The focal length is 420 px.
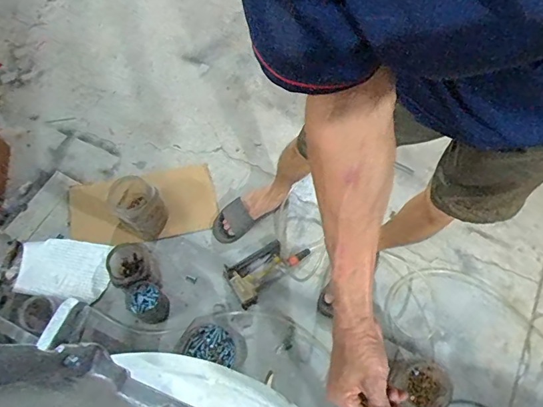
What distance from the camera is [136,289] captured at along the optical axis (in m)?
1.155

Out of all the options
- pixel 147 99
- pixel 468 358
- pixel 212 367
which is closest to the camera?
pixel 212 367

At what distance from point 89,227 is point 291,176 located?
64.9 centimetres

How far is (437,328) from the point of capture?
47.39 inches

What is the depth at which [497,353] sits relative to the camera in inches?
47.53

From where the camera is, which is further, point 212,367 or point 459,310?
point 459,310

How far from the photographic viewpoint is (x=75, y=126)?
5.125 feet

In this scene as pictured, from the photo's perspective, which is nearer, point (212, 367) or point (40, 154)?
point (212, 367)

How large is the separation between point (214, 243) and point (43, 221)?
1.875 feet

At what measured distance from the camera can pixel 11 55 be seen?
68.31 inches

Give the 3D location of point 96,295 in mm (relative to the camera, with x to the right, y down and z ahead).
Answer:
(-533, 280, 1292)

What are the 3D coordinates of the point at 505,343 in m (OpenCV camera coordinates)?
(0.671, 0.402, 1.219)

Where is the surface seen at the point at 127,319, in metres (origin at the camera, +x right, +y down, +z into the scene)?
(-0.412, 0.333, 1.211)

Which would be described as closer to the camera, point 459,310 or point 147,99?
point 459,310

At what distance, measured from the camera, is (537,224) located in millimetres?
1374

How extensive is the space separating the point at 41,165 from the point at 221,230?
0.685 metres

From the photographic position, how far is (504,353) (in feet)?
3.973

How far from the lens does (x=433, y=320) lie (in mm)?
1215

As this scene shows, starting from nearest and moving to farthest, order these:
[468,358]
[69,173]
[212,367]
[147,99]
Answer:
[212,367] → [468,358] → [69,173] → [147,99]

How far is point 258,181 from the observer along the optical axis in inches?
57.51

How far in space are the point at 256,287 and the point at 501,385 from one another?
2.391 feet

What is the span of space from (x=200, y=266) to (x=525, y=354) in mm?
976

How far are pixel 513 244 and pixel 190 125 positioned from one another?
115.3 cm
